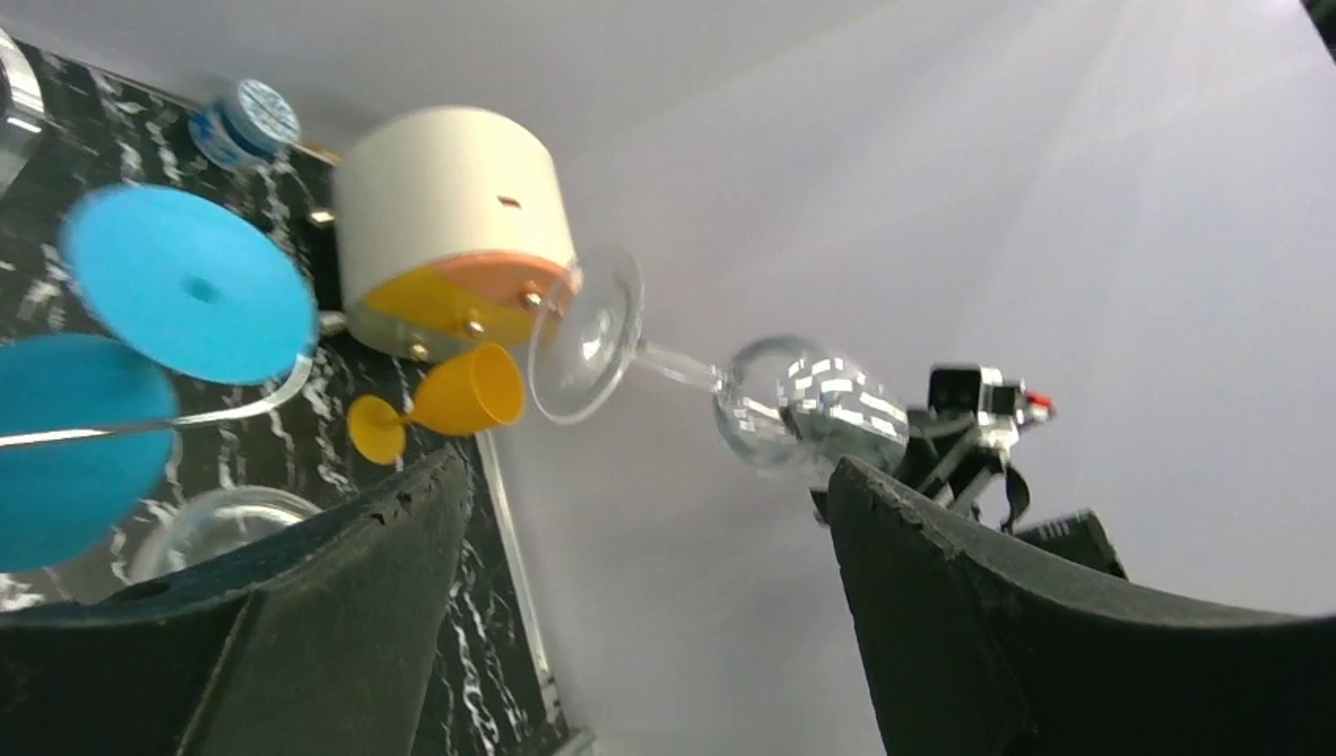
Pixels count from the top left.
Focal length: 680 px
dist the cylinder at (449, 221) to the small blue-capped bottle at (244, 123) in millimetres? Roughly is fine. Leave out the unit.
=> 210
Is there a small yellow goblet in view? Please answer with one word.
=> Yes
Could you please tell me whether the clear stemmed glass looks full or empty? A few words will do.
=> It looks empty
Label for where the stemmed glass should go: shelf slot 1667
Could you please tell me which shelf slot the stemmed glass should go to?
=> The stemmed glass should go to shelf slot 1667.
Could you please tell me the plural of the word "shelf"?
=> Shelves
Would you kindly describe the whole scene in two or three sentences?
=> A tilted view shows a dark, white-veined surface holding blue discs, a small yellow goblet, a cream rounded container and a blue patterned jar. A clear stemmed glass is in front of a plain pale background, with a dark mechanical device beside it. Two dark gripper fingers reach in from the bottom of the picture.
